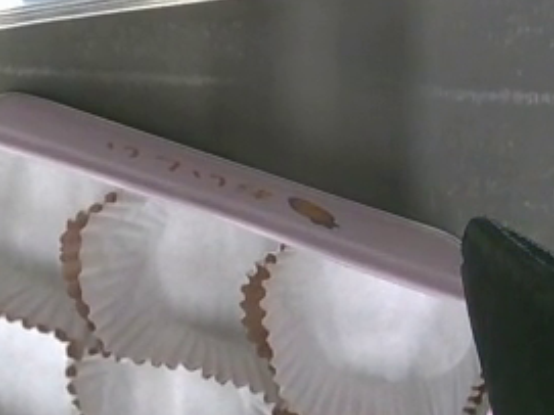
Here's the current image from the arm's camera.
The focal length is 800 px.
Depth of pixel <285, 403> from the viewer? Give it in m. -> approximately 0.247 metres
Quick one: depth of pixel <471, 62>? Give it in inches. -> approximately 9.7 inches
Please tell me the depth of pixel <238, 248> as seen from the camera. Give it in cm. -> approximately 25.5 centimetres
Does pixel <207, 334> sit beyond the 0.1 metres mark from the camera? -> yep
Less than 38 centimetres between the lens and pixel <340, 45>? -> yep
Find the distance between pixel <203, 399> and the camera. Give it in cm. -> approximately 25.4 centimetres
